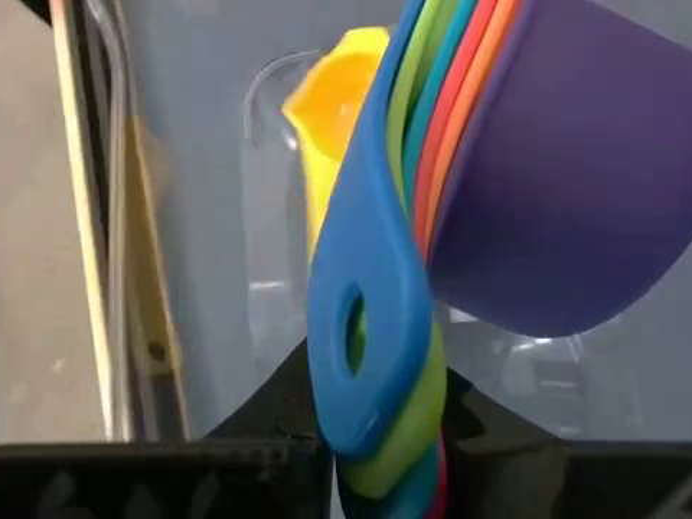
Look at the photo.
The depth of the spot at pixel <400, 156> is 7.4 centimetres.
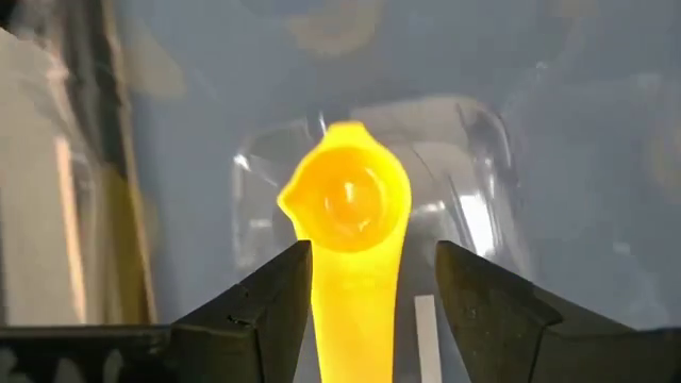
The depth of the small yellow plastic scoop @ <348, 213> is 17.0 centimetres.
